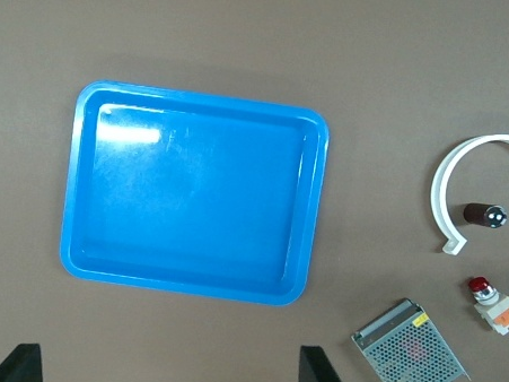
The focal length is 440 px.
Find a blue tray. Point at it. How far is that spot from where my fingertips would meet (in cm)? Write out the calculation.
Where the fingertips would meet: at (170, 369), depth ≈ 16.4 cm
Blue tray: at (192, 188), depth ≈ 60.7 cm
Ahead = object depth − fingertip depth = 60.7 − 16.4 = 44.3 cm
Right of the fingertips ≈ 0.3 cm
Down from the fingertips ≈ -8.4 cm
Straight-line distance = √(ahead² + right² + down²) = √(44.3² + 0.3² + (-8.4)²) = 45.1 cm
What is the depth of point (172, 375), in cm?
63.0
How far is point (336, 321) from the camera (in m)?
0.625
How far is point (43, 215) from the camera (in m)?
0.610
